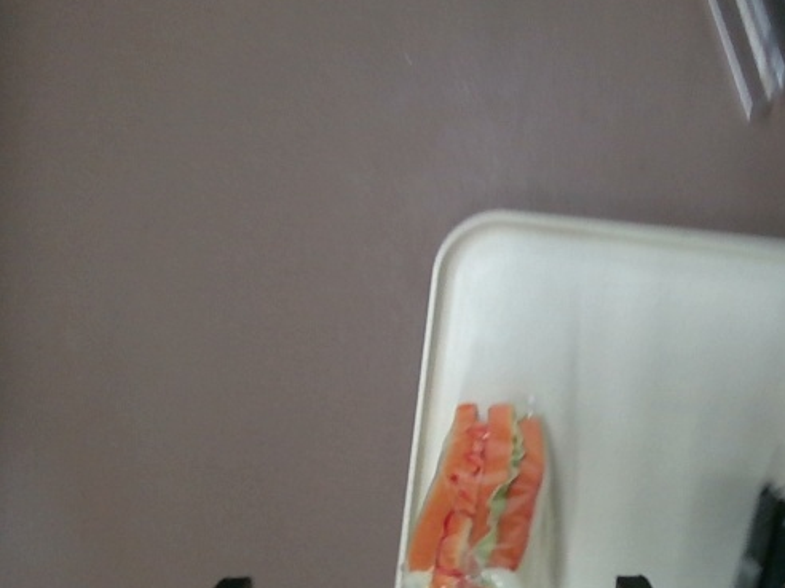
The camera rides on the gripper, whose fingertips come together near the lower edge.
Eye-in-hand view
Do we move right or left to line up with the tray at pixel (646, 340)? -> The side of the gripper that the tray at pixel (646, 340) is on is the right.
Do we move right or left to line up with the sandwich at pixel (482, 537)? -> The side of the gripper that the sandwich at pixel (482, 537) is on is the right.
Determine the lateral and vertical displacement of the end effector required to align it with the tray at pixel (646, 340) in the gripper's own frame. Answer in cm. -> To center the tray at pixel (646, 340) on the tool axis, the gripper moves 9.2 centimetres to the right and 5.0 centimetres up.
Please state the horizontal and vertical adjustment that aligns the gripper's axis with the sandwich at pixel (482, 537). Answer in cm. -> In gripper coordinates, pointing the fingers straight at the sandwich at pixel (482, 537) calls for a shift of 1.1 centimetres to the right and 4.3 centimetres down.
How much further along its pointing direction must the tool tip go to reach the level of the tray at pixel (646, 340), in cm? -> The tray at pixel (646, 340) lies ahead of the gripper tips, along the gripper axis, by 15.7 centimetres.
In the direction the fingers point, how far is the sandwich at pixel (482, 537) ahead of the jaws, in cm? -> The gripper's remaining advance to be level with the sandwich at pixel (482, 537) is 13.3 centimetres.
